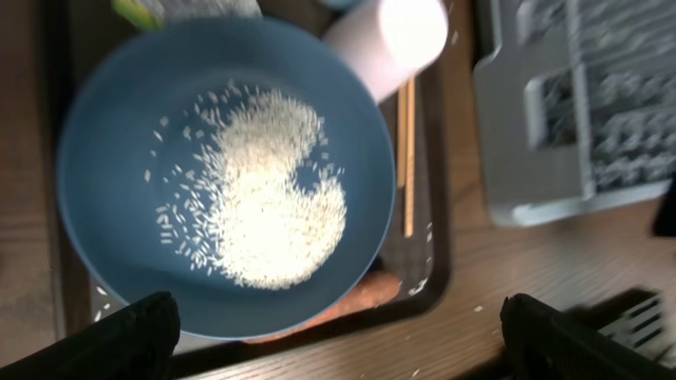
* **forward gap from fingertips along the gripper's pointing direction to the rice seen at x=265, y=212:** 14.6 centimeters
* **finger-to-carrot seen at x=364, y=296 gap:** 17.7 centimeters
* **the rice seen at x=265, y=212 lateral side vs the fingertips:** left
